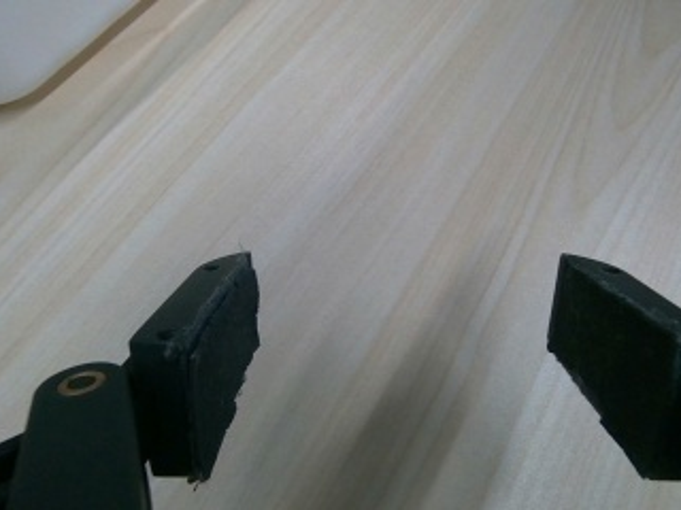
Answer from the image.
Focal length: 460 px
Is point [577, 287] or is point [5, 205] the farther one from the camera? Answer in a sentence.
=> It would be point [5, 205].
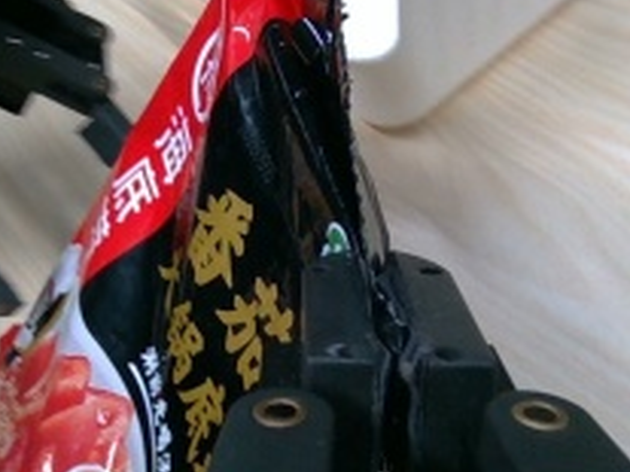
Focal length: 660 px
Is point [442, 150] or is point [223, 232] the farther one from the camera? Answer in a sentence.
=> It would be point [442, 150].
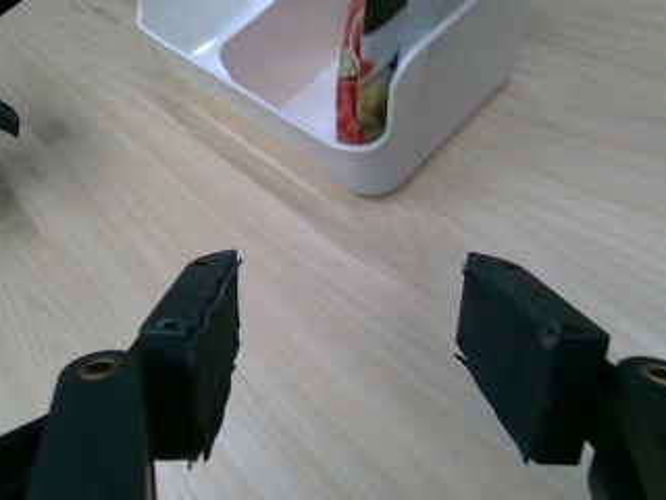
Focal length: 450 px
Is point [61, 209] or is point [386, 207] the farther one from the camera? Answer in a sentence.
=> It would be point [61, 209].
